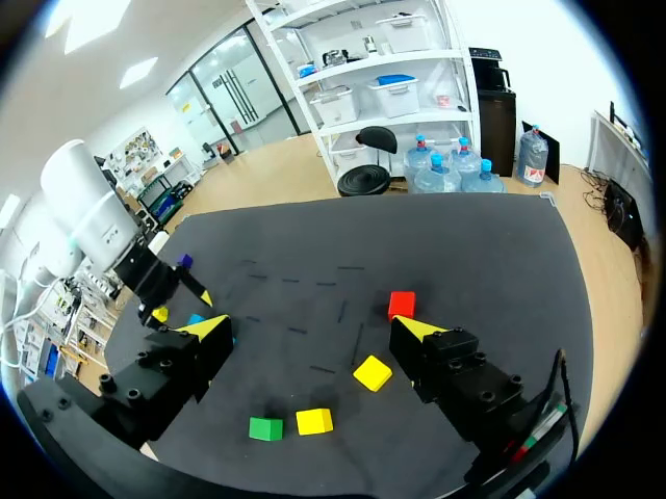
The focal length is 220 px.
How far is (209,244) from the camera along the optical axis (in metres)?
0.569

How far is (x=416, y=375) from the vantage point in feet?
0.236

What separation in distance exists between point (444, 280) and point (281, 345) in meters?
0.249

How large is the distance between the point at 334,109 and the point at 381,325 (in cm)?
139.7

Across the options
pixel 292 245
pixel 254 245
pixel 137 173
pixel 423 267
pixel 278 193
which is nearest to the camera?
pixel 423 267

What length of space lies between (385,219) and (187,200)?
13.449ft

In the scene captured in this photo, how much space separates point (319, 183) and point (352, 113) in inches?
33.73

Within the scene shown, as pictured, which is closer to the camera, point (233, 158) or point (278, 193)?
point (278, 193)

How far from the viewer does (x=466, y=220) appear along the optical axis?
0.309 metres

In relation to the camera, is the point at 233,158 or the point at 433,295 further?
the point at 233,158

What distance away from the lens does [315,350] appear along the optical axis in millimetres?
269

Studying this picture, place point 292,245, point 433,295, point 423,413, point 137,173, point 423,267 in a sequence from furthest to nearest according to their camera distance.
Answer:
1. point 137,173
2. point 292,245
3. point 423,267
4. point 433,295
5. point 423,413

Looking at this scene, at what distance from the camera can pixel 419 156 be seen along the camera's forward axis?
108.4 cm

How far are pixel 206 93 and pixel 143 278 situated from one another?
433.2 centimetres

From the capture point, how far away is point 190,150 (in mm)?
3935

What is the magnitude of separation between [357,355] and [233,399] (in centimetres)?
19.9

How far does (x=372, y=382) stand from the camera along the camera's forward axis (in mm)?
191

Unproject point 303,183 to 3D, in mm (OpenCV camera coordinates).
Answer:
(-159, -592, 2156)

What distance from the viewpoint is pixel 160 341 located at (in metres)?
0.061

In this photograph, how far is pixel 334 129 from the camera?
4.440 ft

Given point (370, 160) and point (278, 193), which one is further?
point (278, 193)

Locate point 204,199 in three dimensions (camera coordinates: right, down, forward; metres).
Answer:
(-1.799, -0.681, 3.081)

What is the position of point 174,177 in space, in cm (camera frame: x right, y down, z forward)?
(-302.5, -136.4, 373.3)
